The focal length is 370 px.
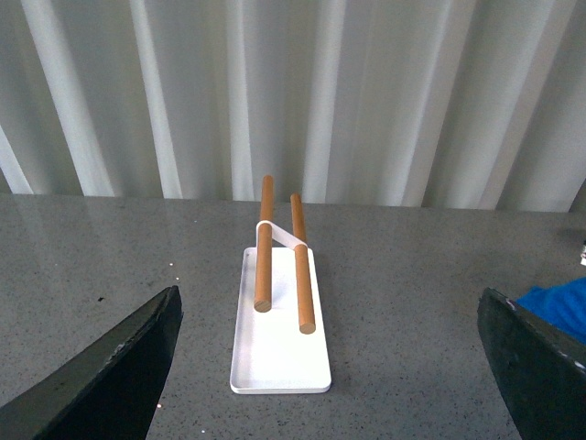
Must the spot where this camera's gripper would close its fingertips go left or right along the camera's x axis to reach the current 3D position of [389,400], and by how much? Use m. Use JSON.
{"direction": "right", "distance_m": 0.090}

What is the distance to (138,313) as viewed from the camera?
8.5cm

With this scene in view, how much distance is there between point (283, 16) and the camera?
0.567m

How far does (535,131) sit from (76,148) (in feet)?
2.858

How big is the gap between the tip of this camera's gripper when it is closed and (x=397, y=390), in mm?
335

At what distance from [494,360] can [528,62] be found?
26.08 inches

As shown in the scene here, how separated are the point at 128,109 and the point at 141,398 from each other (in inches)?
27.56

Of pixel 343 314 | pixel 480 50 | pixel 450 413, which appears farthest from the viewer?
pixel 480 50

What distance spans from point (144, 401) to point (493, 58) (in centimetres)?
72.8

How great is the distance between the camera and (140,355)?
78mm

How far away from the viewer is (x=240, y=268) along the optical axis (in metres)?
0.552

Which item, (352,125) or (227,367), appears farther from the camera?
(352,125)

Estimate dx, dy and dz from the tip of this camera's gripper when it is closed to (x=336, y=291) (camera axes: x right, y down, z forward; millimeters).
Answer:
(53, 71, 416)

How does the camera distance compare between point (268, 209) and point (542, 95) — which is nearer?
point (268, 209)

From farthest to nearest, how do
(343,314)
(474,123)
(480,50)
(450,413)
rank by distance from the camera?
(474,123)
(480,50)
(343,314)
(450,413)

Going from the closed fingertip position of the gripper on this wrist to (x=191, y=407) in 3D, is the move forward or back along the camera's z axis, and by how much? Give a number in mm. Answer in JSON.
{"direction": "forward", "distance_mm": 254}

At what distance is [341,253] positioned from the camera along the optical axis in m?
0.599

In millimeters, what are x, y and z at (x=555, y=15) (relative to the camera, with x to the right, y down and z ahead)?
(397, -318, 549)

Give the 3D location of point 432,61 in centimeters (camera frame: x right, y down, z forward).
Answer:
(22.9, -26.7, 59.2)

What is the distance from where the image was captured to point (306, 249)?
408 millimetres

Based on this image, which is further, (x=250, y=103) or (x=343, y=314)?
(x=250, y=103)

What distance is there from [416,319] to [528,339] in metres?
0.420

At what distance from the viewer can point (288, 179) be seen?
29.20 inches

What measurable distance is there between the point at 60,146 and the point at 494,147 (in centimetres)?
82.7

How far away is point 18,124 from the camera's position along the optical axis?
65.7 cm

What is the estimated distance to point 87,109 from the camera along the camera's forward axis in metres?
0.629

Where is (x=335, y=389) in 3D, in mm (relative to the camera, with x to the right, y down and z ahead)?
(45, 171, 380)
